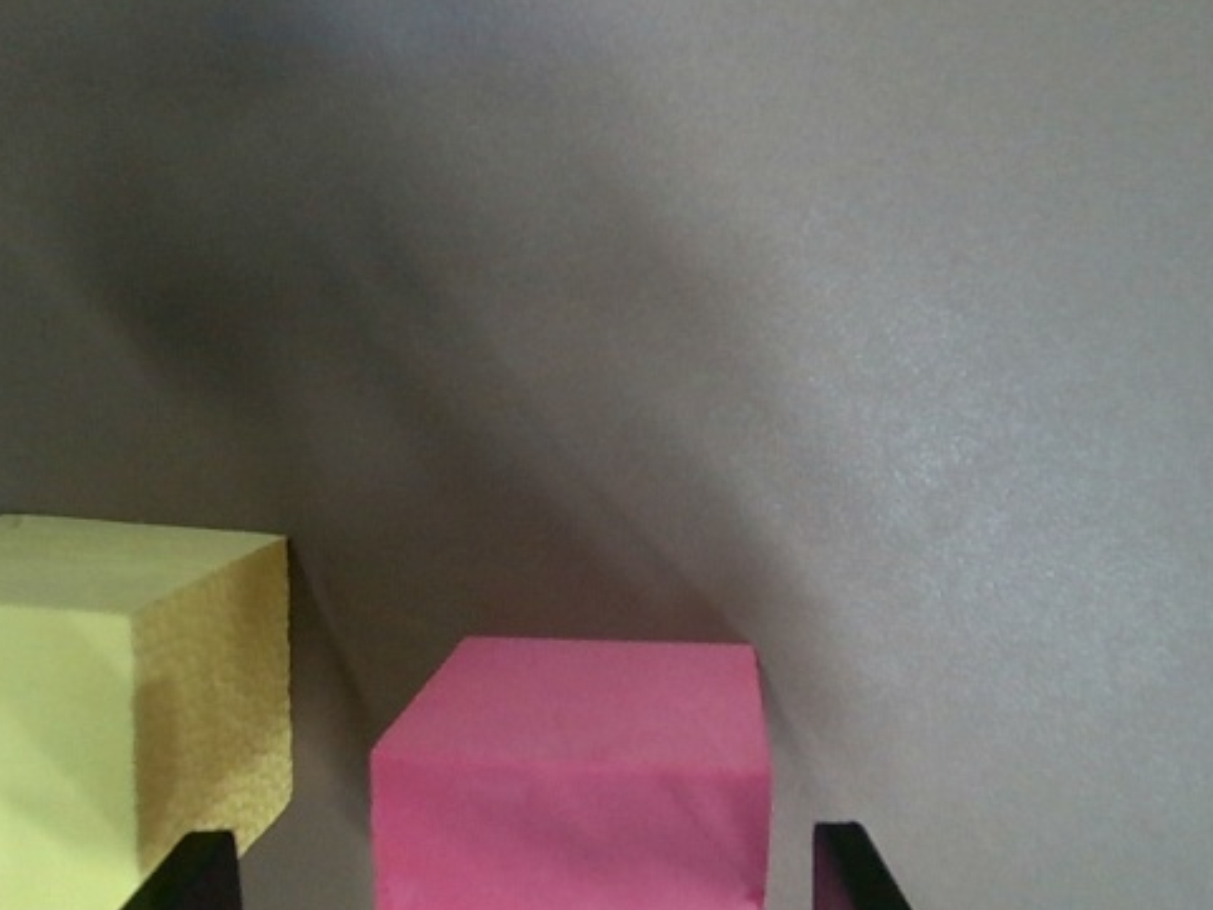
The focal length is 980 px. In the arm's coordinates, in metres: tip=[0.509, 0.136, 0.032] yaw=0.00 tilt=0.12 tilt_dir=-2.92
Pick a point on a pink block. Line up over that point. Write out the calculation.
Pink block: at (573, 792)
Spot straight below the gripper: (529, 838)
Error right in the image ≈ 0.010 m
Error up in the image ≈ 0.018 m
Image right, in the arm's axes = (cos(yaw), sin(yaw)) = (cos(0.00), sin(0.00)) = (1.000, 0.000)
Image up, in the arm's axes = (-sin(yaw), cos(yaw)) = (0.000, 1.000)
Move = error right * image right + error up * image up = 0.010 * (1.000, 0.000) + 0.018 * (0.000, 1.000) = (0.010, 0.018) m
Target = tip + move = (0.509, 0.136) + (0.010, 0.018) = (0.519, 0.154) m
Distance to move = sqrt(0.010^2 + 0.018^2) = 0.021 m
Lined up already (within 0.02 m)? 0.021 >= 0.02, so no
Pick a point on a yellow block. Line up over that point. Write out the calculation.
Yellow block: at (23, 699)
Spot straight below the gripper: (529, 838)
Error right in the image ≈ -0.072 m
Error up in the image ≈ 0.031 m
Image right, in the arm's axes = (cos(yaw), sin(yaw)) = (cos(0.00), sin(0.00)) = (1.000, 0.000)
Image up, in the arm's axes = (-sin(yaw), cos(yaw)) = (0.000, 1.000)
Move = error right * image right + error up * image up = -0.072 * (1.000, 0.000) + 0.031 * (0.000, 1.000) = (-0.072, 0.031) m
Target = tip + move = (0.509, 0.136) + (-0.072, 0.031) = (0.437, 0.167) m
Distance to move = sqrt((-0.072)^2 + 0.031^2) = 0.078 m
Lined up already (within 0.02 m)? 0.078 >= 0.02, so no
